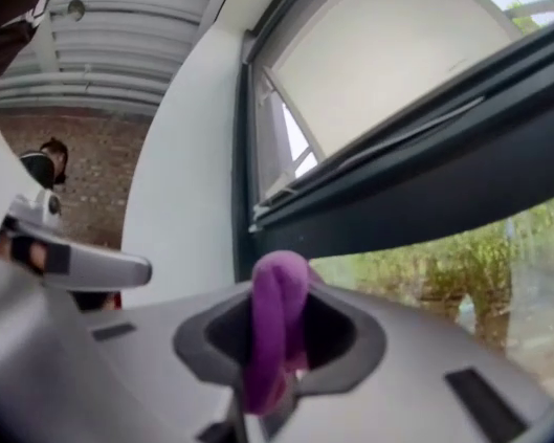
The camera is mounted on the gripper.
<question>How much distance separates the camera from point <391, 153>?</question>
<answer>about 11.0 centimetres</answer>
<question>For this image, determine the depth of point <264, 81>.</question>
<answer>about 50.8 centimetres</answer>
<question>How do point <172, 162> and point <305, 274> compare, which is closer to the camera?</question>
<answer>point <305, 274></answer>
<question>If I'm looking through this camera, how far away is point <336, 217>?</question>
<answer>about 16.5 centimetres</answer>
